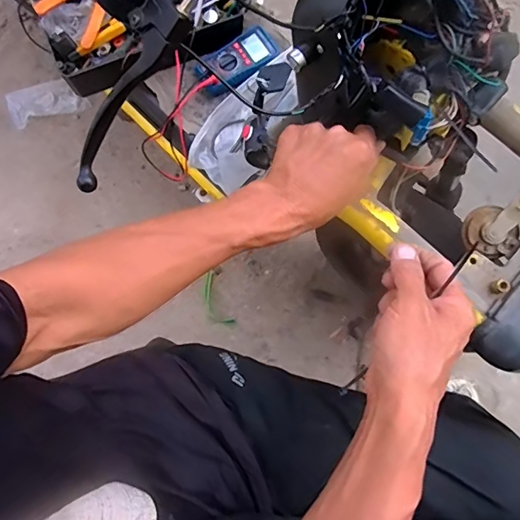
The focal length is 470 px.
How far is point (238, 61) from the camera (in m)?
0.803
